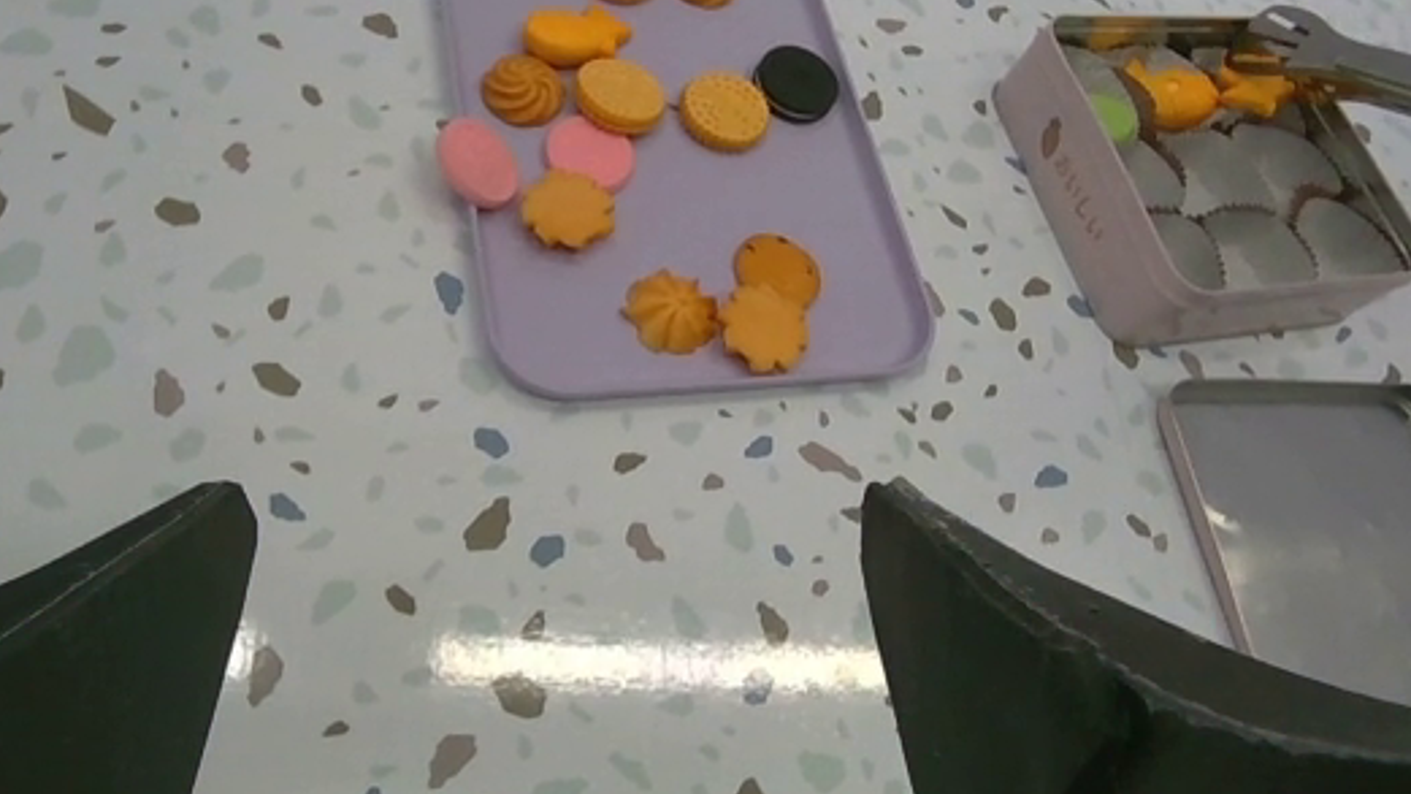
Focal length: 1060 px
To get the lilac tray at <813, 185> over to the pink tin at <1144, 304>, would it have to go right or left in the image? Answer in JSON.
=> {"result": "right"}
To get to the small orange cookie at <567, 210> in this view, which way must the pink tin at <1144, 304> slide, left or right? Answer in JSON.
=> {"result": "left"}
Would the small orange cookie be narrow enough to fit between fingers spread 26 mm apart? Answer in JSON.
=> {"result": false}
